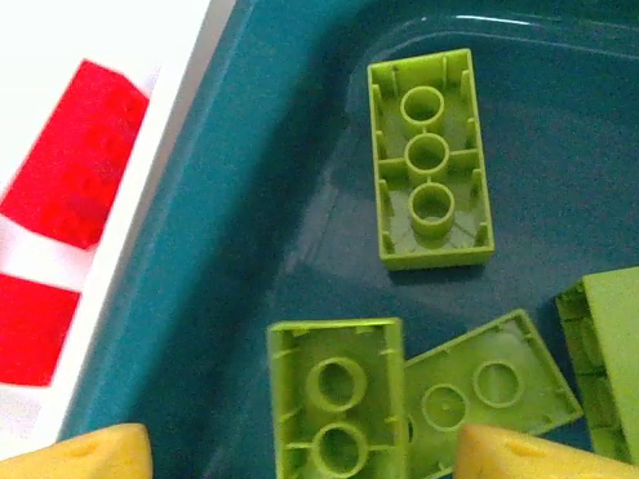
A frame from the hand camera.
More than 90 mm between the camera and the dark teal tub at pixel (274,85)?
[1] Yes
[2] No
1
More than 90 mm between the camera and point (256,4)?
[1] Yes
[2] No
1
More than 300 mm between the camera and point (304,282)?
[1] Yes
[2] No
2
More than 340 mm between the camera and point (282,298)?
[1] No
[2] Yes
1
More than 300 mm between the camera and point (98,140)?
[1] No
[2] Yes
1
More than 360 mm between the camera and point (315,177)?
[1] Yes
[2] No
2
